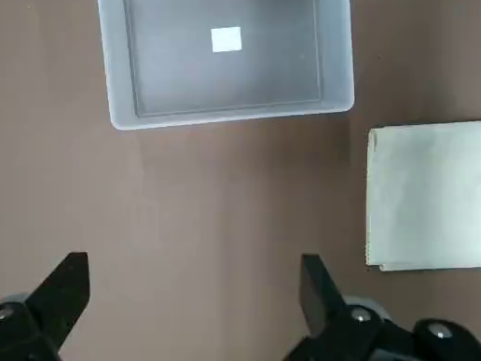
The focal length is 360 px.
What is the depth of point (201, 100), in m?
0.577
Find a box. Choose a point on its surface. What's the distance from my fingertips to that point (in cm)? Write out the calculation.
Where the fingertips would meet: at (196, 259), depth ≈ 15.6 cm
Box: at (114, 104), depth ≈ 48.3 cm
Ahead = object depth - fingertip depth = 48.3 - 15.6 = 32.7 cm
Right of the fingertips ≈ -12.8 cm
Down from the fingertips ≈ -10.1 cm
Total distance = √(ahead² + right² + down²) = √(32.7² + (-12.8)² + (-10.1)²) = 36.5 cm
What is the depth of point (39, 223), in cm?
59.2
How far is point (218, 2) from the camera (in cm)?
56.2
